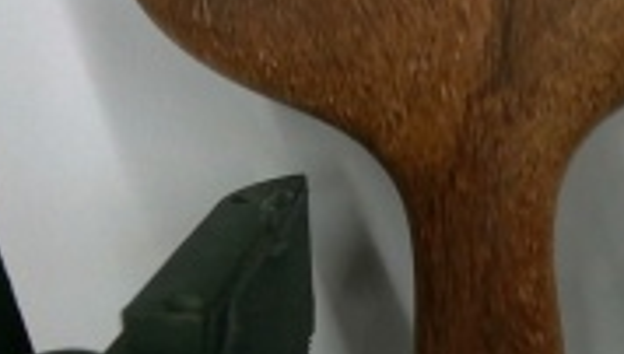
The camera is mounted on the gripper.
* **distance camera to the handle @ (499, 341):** 0.086 m
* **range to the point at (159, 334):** 0.066 m
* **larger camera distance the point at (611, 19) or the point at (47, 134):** the point at (47, 134)
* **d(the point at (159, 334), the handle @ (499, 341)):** 0.039 m
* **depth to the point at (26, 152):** 0.122 m
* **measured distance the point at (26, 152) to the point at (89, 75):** 0.014 m
